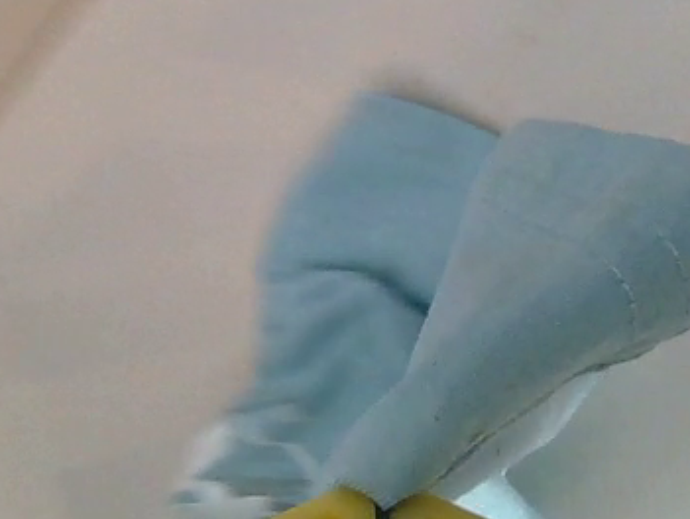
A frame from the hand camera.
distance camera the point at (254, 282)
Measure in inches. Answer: 18.2 inches
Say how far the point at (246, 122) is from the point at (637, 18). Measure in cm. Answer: 23.2 centimeters
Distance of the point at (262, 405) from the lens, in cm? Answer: 46.1 centimeters
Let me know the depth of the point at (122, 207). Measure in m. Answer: 0.540 meters
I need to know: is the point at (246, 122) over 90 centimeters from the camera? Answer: No
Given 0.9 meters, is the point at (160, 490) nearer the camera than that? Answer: Yes
